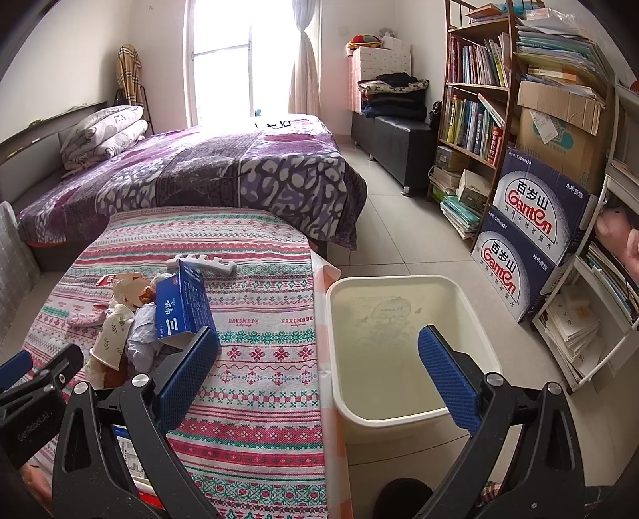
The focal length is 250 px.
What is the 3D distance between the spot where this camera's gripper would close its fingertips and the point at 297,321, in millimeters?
185

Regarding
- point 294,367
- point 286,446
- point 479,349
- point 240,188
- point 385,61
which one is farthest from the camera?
point 385,61

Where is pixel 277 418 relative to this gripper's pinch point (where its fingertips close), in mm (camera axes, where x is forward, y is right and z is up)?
(79, -43, -122)

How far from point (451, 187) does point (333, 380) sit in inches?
42.38

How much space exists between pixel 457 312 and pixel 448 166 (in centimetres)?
93.4

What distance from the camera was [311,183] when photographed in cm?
59.1

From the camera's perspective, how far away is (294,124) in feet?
3.627

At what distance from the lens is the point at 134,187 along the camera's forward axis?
0.566 metres

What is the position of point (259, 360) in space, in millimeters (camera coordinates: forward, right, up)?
(263, -69, -115)

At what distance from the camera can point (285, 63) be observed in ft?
6.288

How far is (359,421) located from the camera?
0.204 meters

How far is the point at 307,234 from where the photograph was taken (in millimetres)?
623

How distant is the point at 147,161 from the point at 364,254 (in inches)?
36.27

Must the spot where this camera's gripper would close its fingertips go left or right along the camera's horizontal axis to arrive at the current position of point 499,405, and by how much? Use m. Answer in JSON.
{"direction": "right", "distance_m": 0.052}

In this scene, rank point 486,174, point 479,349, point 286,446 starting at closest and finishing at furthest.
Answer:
point 286,446, point 479,349, point 486,174

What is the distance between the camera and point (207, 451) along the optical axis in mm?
169

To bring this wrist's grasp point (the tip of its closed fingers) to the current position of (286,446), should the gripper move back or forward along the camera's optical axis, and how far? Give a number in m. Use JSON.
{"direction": "forward", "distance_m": 0.056}

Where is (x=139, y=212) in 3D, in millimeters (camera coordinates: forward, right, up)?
(551, -510, 138)

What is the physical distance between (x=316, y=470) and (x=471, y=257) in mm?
955

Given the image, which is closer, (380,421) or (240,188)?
(380,421)

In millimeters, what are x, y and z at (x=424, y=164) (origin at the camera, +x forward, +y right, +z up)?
(1142, 552, 508)

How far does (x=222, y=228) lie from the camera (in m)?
0.484

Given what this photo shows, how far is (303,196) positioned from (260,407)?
49.2cm

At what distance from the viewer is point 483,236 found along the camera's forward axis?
77.9 centimetres

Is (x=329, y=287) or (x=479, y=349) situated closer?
(x=479, y=349)

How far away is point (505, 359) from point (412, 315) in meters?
0.401

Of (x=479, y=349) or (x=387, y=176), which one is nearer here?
(x=479, y=349)
